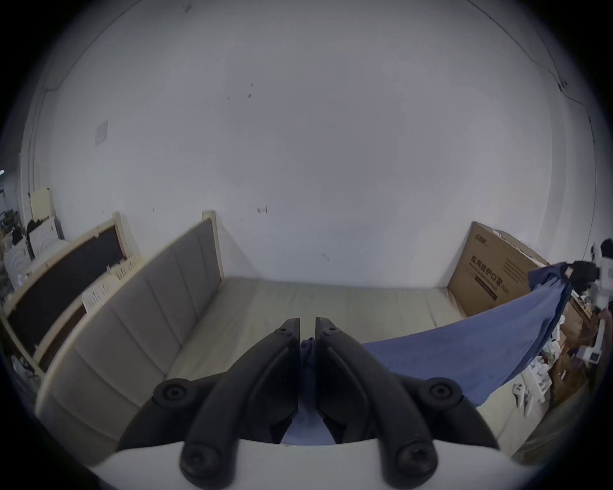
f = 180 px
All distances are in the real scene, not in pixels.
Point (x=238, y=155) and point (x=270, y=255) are 52.8 cm apart.
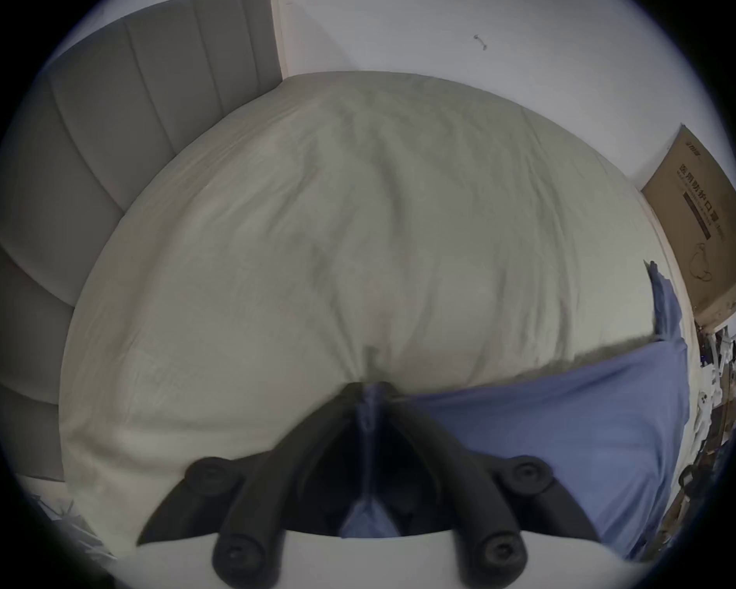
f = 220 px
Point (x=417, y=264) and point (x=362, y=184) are 8.6 cm apart.
